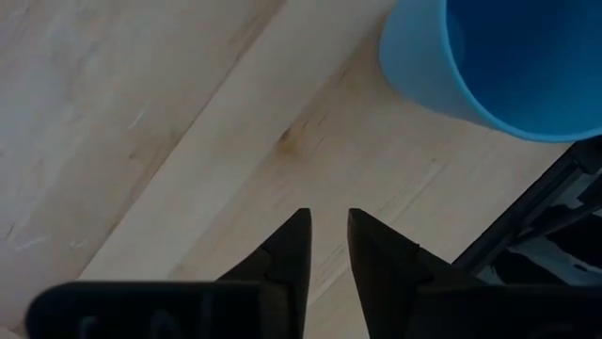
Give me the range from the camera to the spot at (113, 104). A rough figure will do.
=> The depth is 18 centimeters.
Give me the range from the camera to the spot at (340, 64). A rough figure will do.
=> The depth is 18 centimeters.
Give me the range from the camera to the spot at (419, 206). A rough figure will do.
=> The depth is 21 centimeters.
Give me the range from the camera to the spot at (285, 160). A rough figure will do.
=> The depth is 19 centimeters.
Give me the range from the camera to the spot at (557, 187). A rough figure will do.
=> The depth is 21 centimeters.
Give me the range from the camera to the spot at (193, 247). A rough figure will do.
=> The depth is 20 centimeters.
